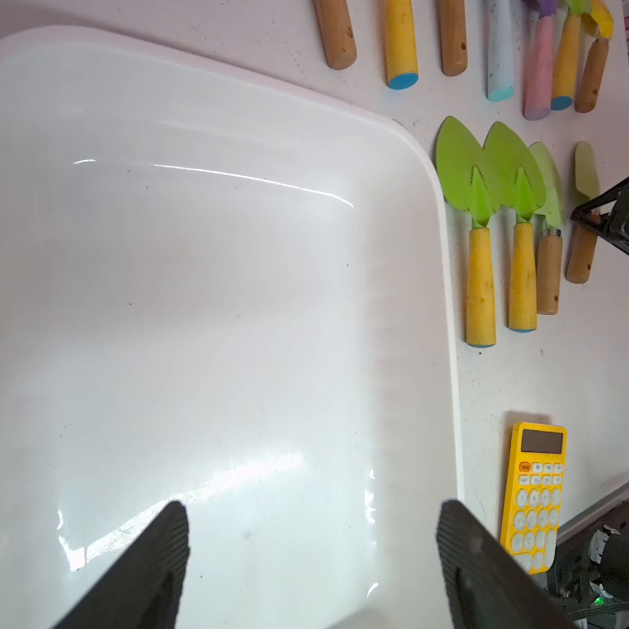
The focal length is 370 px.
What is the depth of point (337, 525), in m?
0.260
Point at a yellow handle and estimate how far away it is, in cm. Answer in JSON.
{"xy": [480, 304], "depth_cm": 32.7}
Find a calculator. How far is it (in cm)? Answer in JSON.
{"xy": [535, 468], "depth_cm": 36.0}
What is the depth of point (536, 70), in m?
0.398
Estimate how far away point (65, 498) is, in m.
0.185
